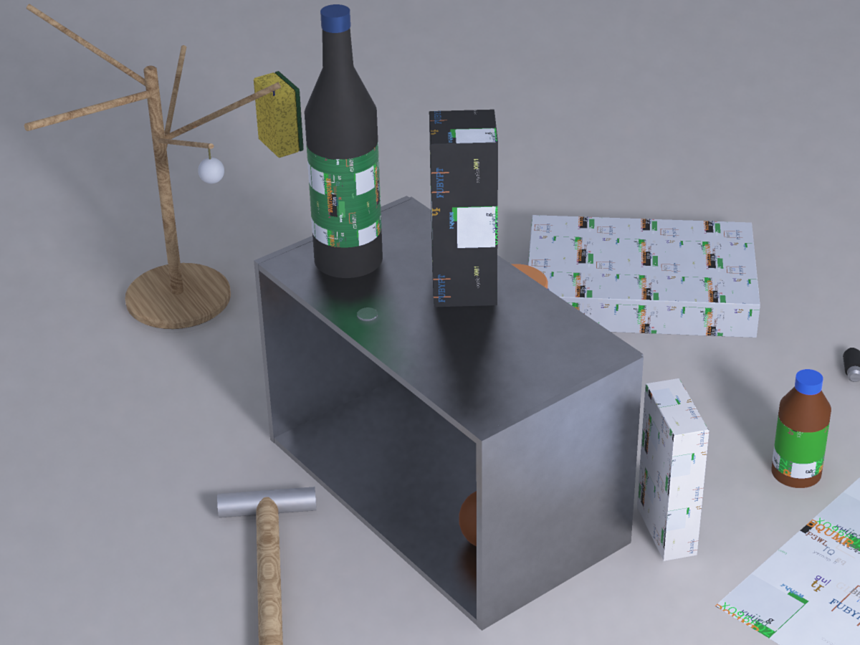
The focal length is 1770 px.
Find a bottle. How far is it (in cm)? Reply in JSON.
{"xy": [802, 432], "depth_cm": 198.3}
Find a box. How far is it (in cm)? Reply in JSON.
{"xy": [671, 469], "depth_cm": 185.9}
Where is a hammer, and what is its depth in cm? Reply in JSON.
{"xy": [268, 546], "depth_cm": 193.1}
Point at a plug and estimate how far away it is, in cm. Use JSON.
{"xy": [852, 364], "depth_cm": 218.1}
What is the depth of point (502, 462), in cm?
174.4
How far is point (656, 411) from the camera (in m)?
1.88
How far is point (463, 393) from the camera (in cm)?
176.7
